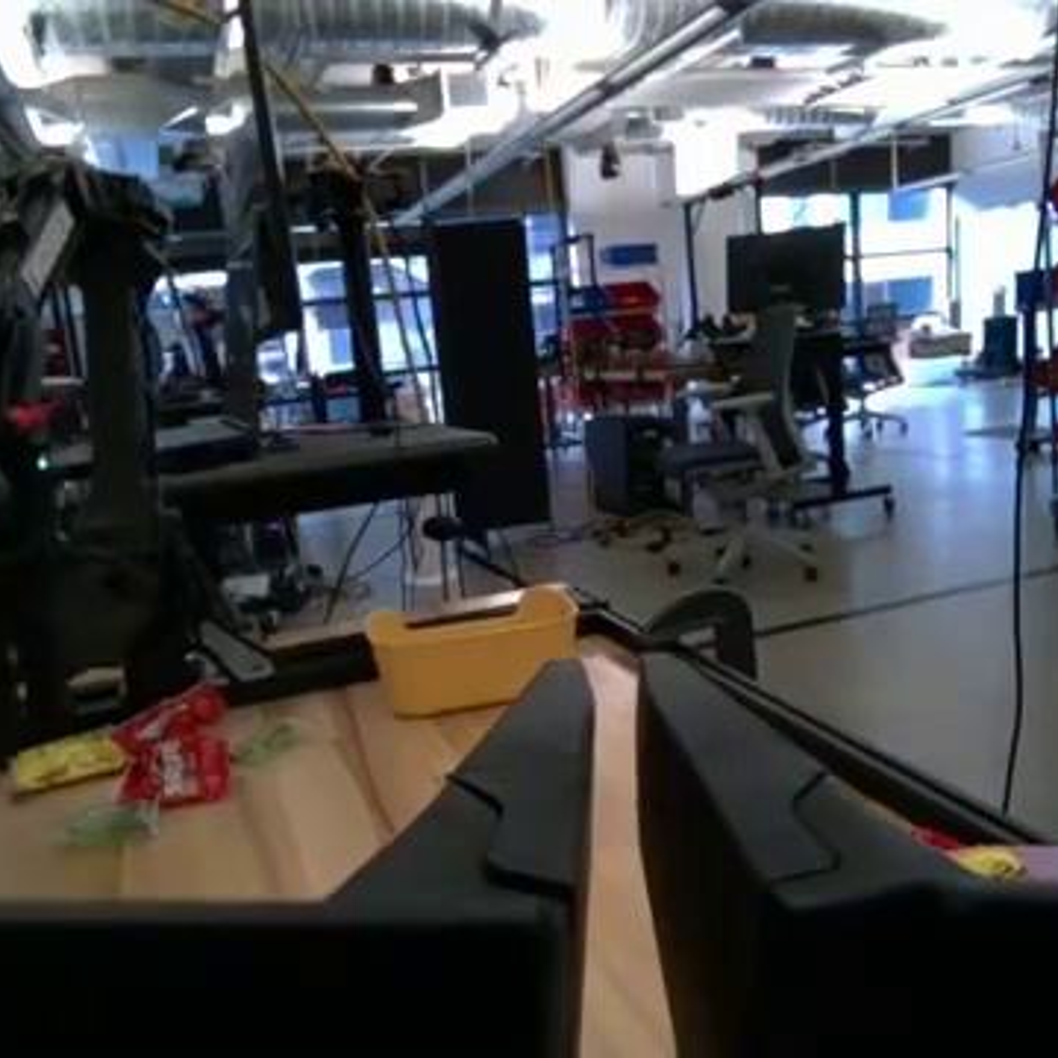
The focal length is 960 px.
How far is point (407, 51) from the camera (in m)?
4.441
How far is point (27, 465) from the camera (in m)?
0.532
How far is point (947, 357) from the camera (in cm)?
511.4
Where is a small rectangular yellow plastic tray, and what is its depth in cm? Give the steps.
Position in the image: (459, 662)
Edge pixels: (380, 667), (574, 637)
Span in pixels = sqrt((574 - 380)^2 + (667 - 637)^2) = 196 px
True span: about 14.0 cm
Distance from the camera = focal length * true span / span in pixels = 960 * 14.0 / 196 = 68.6 cm
